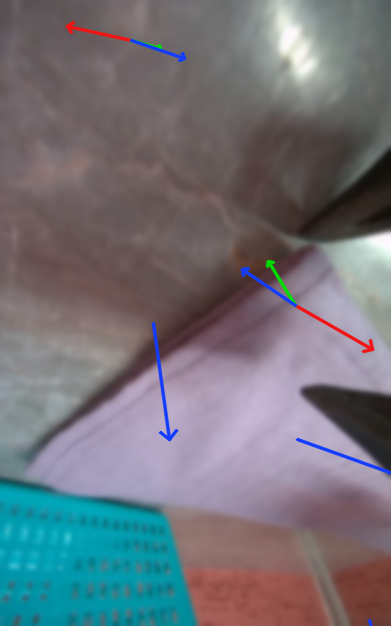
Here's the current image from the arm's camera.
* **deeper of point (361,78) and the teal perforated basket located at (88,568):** The teal perforated basket located at (88,568)
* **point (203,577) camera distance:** 18.4 in
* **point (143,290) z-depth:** 4.0 in
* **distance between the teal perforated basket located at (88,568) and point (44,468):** 3.2 in
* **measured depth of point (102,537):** 7.4 in
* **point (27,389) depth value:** 5.0 in
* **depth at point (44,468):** 6.5 in
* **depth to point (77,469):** 6.5 in
